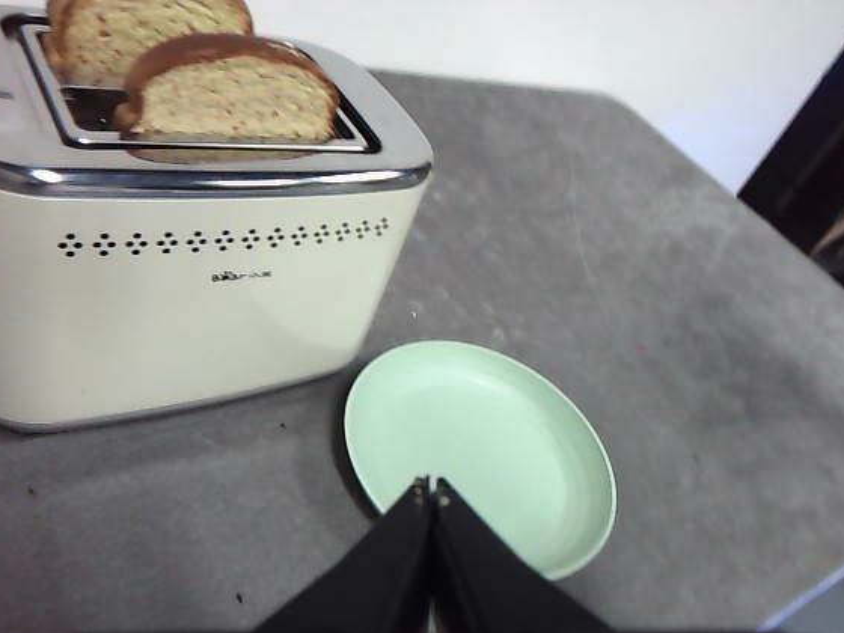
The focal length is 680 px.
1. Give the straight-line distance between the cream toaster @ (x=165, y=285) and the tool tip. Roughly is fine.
26 centimeters
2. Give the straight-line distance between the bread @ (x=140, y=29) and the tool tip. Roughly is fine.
32 centimeters
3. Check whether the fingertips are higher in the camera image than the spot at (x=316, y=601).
yes
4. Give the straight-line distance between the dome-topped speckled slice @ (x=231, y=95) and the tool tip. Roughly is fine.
26 centimeters
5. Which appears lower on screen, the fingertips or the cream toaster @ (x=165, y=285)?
the fingertips
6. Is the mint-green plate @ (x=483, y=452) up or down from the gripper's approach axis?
down
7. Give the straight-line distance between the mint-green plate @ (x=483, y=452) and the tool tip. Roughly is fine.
36 centimeters
